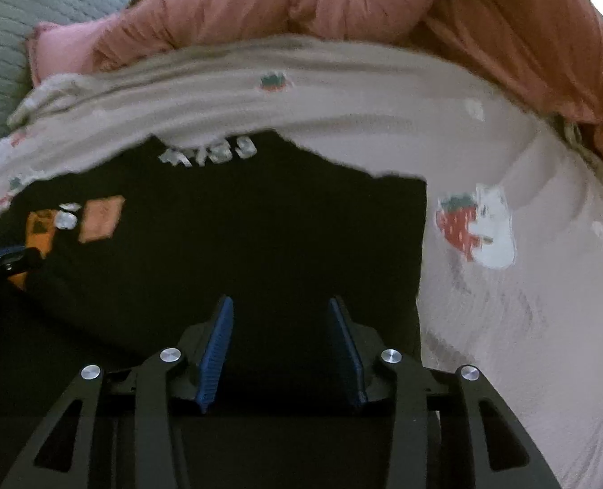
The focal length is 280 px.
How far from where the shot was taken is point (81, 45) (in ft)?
1.27

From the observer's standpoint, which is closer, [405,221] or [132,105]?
[405,221]

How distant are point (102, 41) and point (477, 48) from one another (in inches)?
27.74

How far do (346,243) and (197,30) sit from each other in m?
0.46

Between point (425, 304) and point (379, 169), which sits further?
point (379, 169)

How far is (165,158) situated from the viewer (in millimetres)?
232

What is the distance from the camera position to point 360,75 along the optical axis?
338 mm

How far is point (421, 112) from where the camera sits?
281 millimetres

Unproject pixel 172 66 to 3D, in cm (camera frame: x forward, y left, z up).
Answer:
(37.1, 22.2, 31.5)

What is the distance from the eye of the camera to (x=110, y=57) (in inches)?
13.78

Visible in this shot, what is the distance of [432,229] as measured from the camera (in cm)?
19.5

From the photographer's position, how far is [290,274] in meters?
0.16

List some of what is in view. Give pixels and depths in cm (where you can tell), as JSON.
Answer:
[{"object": "black garment", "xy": [260, 231], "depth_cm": 18.0}, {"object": "pale sheet", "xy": [506, 299], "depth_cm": 15.6}, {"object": "orange strip", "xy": [38, 227]}]

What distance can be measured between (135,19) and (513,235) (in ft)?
2.10

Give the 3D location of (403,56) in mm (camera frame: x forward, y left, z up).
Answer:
(338, -169, 293)

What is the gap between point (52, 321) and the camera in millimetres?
127

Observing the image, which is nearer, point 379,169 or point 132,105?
point 379,169

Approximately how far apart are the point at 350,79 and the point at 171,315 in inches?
14.22
